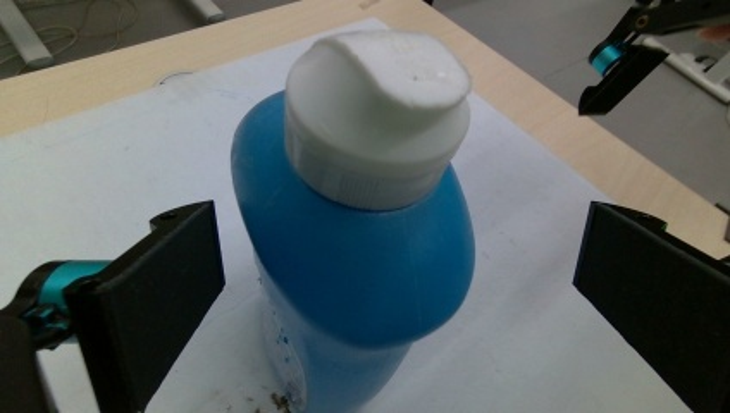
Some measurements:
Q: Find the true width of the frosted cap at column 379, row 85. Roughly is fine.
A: It's about 3 cm across.
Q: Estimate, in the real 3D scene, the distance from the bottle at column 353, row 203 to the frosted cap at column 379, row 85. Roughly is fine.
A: Close to 2 cm.
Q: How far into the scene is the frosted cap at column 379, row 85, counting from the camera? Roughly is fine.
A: Looks like 5 cm.
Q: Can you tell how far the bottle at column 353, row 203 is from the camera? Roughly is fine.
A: I'd estimate 7 cm.
